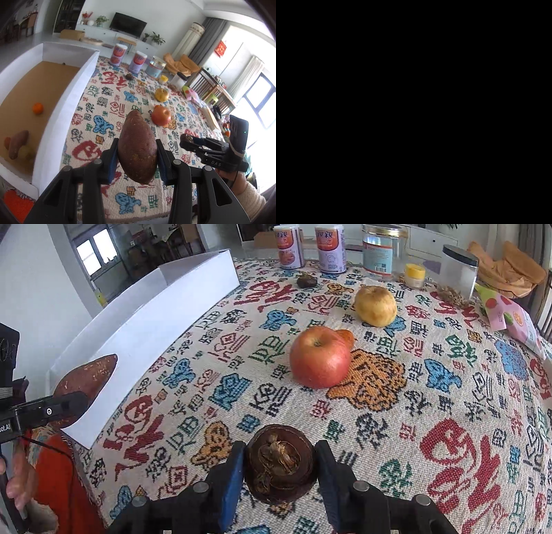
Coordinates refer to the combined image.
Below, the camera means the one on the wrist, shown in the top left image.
[request] Range to the reddish-brown sweet potato @ [136, 131]?
1. 22.8 cm
2. 10.4 cm
3. 108.3 cm
4. 49.7 cm
[reply] 2. 10.4 cm
[request] Guess how far the patterned tablecloth @ [107, 96] is from the lens.
1. 68.4 cm
2. 36.2 cm
3. 19.1 cm
[reply] 2. 36.2 cm
[request] What is the depth value of the white box @ [69, 103]?
1. 19.0 cm
2. 9.3 cm
3. 38.7 cm
[reply] 1. 19.0 cm
[request] the depth at the spot at [217, 65]?
1. 197.6 cm
2. 92.2 cm
[reply] 1. 197.6 cm
